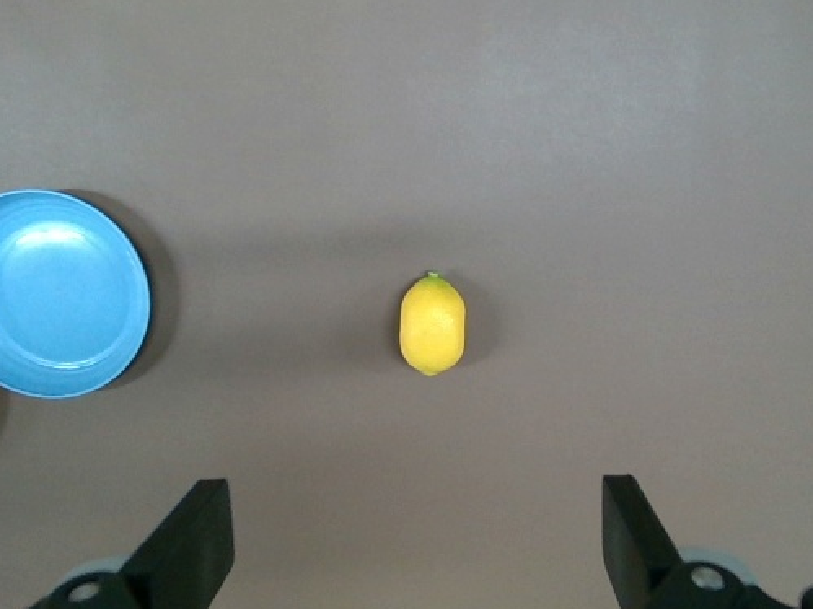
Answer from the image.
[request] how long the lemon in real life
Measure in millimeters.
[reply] It comes to about 92mm.
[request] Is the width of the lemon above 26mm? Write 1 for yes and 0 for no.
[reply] 1
